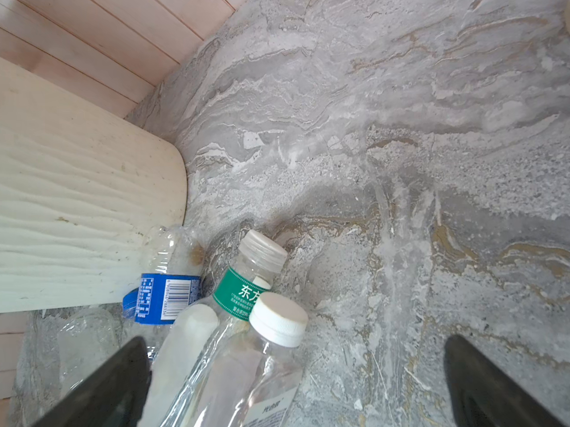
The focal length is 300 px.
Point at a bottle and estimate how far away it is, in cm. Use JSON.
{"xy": [234, 424], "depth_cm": 18.2}
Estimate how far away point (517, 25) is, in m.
0.200
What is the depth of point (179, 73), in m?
0.493
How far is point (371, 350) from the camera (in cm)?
20.4
